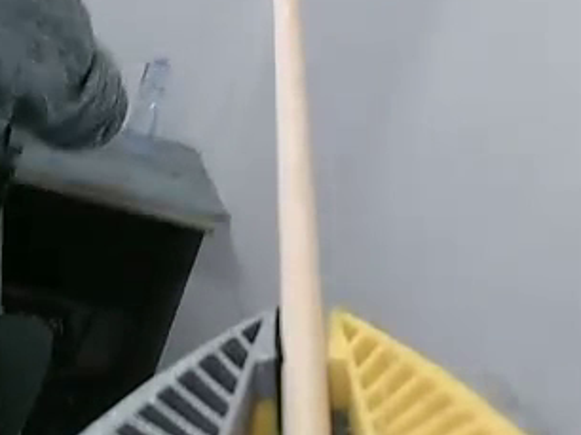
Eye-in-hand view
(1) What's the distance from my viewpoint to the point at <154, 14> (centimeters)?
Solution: Close to 151.7 centimeters.
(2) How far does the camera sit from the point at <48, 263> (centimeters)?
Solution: I'd say 139.4 centimeters.
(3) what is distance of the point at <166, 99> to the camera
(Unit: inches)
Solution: 61.5 inches.
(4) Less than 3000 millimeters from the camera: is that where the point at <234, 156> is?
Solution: Yes.
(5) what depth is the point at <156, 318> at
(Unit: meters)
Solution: Approximately 1.438 meters.
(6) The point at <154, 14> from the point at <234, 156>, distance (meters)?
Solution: I get 0.289 meters.
